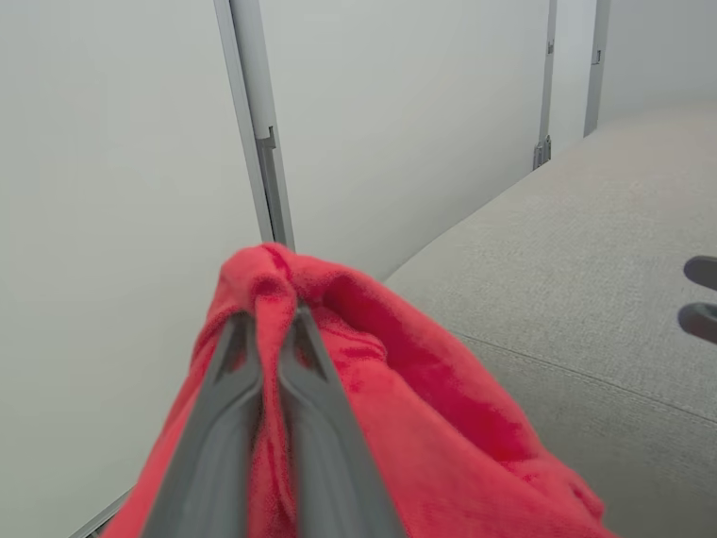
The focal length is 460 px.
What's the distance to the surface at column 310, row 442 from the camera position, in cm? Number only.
6.4

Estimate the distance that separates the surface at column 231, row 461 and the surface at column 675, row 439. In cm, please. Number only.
39.7

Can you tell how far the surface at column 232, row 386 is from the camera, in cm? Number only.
7.2

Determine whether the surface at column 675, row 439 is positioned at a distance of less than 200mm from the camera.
No.

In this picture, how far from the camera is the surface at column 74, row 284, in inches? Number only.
19.6

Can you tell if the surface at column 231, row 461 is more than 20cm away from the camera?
No.

